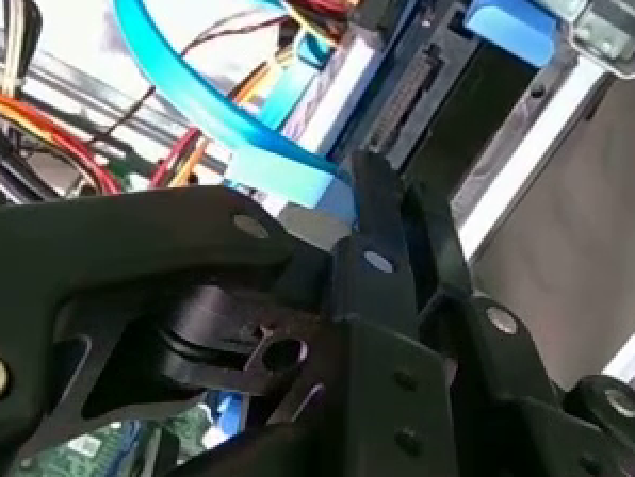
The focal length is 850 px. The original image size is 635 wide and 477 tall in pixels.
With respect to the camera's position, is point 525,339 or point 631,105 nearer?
point 525,339

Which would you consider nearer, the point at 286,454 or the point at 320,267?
the point at 286,454

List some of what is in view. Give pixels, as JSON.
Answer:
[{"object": "blue ribbon cable", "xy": [171, 79]}]

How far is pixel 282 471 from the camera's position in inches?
3.25

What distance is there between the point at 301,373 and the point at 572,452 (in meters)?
0.035

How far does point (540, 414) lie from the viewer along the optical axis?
3.90 inches

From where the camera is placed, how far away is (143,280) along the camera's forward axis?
0.095 meters

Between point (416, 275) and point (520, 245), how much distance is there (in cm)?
18.2

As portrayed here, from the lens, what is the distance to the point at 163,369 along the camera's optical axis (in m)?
0.110

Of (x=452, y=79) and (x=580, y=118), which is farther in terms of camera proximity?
(x=580, y=118)

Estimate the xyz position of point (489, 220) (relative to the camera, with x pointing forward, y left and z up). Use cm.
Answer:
(17.6, -3.6, 0.4)

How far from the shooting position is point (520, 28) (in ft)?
0.490

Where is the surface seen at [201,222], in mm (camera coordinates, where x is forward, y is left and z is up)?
(109, 15, 2)

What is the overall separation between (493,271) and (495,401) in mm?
222

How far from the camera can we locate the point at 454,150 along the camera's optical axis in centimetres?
17.1

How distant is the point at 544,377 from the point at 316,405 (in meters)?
0.038

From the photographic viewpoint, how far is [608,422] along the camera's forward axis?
0.369 ft

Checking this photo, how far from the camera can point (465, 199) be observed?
176 millimetres
